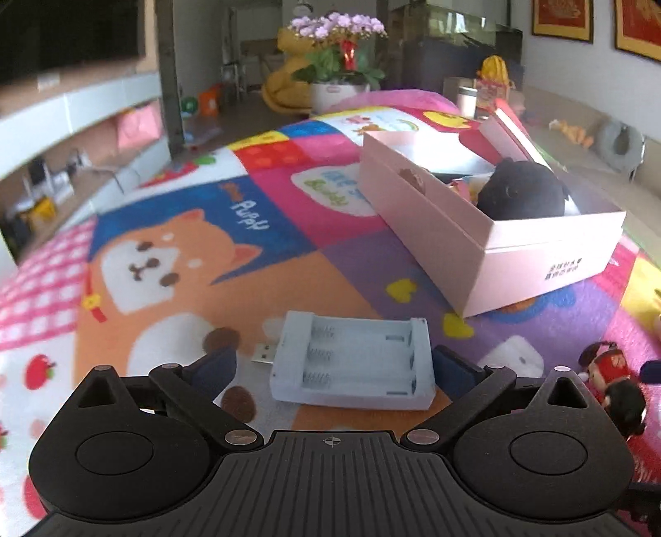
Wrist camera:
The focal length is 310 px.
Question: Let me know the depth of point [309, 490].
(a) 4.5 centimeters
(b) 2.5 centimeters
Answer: (a) 4.5 centimeters

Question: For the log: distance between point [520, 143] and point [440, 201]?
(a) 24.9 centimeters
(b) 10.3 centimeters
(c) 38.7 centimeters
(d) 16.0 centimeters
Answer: (b) 10.3 centimeters

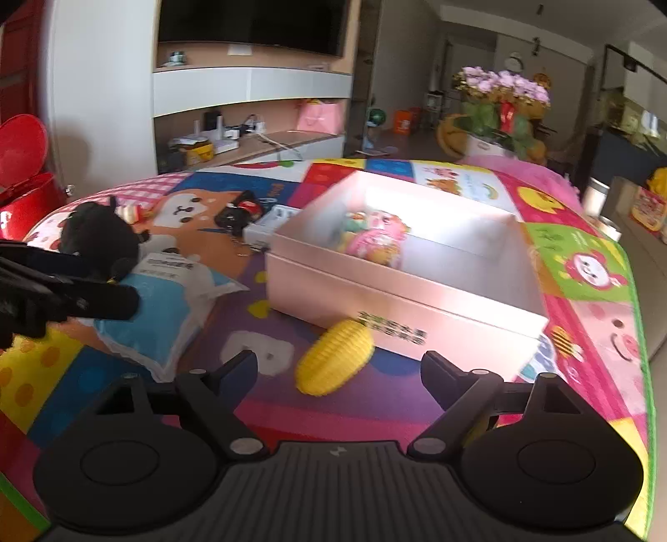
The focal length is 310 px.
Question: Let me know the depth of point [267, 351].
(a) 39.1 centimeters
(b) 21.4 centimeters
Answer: (b) 21.4 centimeters

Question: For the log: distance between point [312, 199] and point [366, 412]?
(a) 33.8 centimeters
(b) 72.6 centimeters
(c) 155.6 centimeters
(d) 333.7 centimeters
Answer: (a) 33.8 centimeters

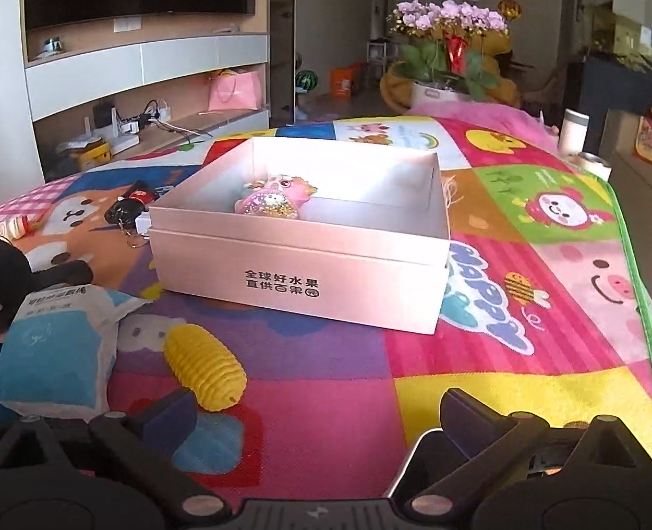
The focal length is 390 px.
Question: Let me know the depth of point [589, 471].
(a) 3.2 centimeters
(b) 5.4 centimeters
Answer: (b) 5.4 centimeters

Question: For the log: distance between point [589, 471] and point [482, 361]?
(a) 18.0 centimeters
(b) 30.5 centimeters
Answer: (a) 18.0 centimeters

